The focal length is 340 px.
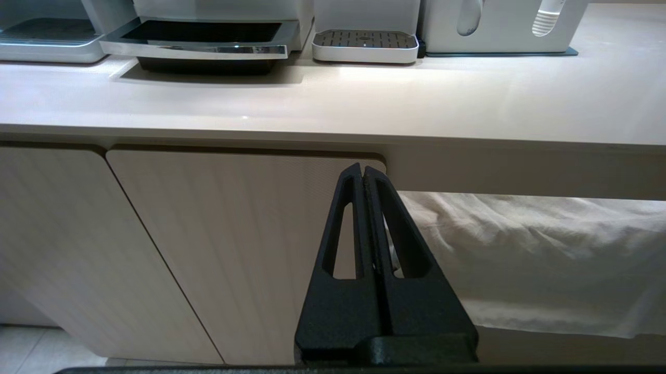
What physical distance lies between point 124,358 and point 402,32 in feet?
4.08

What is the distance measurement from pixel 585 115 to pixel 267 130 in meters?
0.45

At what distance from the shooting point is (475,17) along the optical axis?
599mm

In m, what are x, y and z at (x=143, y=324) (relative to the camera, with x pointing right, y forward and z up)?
(-0.504, 0.891, -0.353)

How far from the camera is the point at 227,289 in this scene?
72.8 cm

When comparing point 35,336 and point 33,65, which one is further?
point 35,336

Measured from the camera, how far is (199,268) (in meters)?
0.68

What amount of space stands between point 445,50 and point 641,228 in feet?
1.88

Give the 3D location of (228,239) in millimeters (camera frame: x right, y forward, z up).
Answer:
(-187, 603, -85)

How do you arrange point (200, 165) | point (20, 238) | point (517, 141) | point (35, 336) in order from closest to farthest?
point (517, 141) < point (200, 165) < point (20, 238) < point (35, 336)

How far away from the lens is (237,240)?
0.60 m

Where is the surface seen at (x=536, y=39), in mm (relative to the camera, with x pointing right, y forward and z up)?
(374, 623, 282)

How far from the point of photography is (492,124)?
1.506 ft

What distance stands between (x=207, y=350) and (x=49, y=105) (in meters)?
0.77

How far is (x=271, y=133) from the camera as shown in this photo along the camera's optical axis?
448mm

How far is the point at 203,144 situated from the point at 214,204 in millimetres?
109

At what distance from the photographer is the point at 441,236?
76.5 cm

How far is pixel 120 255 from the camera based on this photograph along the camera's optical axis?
665 millimetres

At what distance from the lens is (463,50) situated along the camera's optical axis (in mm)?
634

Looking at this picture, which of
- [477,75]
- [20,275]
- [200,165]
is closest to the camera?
[200,165]

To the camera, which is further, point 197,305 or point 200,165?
point 197,305

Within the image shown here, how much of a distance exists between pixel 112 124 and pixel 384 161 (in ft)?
1.23

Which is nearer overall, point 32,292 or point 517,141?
point 517,141
